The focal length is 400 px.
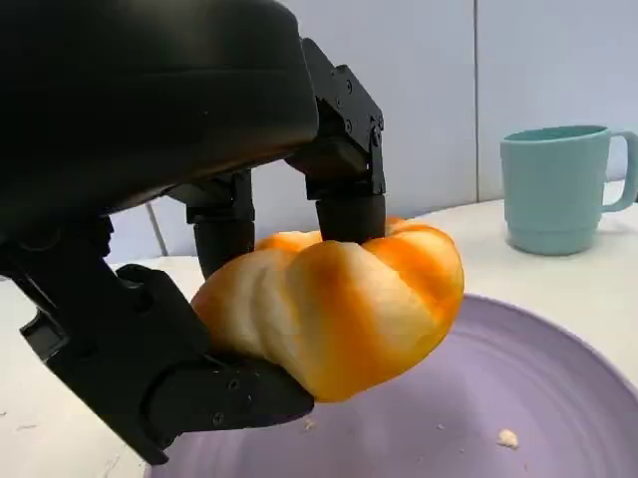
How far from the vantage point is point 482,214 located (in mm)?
409

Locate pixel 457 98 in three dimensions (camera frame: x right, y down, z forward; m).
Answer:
(0.142, -0.153, 0.418)

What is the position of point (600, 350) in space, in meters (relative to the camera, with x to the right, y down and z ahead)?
(0.142, 0.057, 0.199)

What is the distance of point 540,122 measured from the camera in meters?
0.43

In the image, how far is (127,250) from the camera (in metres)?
0.49

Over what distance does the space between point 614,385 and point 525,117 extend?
13.90 inches

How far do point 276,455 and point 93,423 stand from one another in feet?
0.39

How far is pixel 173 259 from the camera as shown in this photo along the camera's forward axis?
45.3 centimetres

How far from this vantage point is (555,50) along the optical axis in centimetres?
39.9

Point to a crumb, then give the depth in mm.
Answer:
(508, 438), 160 mm

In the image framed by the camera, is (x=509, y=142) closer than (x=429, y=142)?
Yes

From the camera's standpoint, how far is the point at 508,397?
0.18 metres

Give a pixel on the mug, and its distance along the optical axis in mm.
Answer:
(558,189), 279 mm

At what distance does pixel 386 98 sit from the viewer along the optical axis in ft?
1.37

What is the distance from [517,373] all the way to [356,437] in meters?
0.08

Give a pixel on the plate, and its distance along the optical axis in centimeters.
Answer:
(519,397), 17.5 centimeters

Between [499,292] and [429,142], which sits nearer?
[499,292]

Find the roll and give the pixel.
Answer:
(339, 308)

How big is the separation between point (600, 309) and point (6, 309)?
1.699ft

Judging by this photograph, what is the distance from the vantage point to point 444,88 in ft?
1.36
